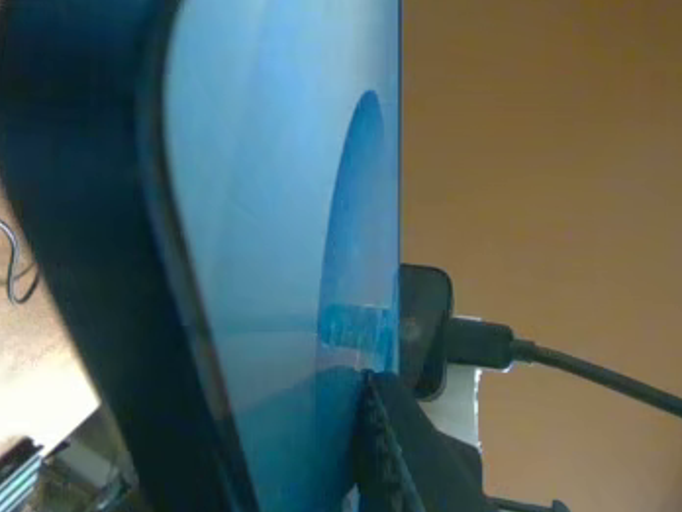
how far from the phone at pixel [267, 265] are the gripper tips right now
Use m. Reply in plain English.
Looks like 0.036 m.
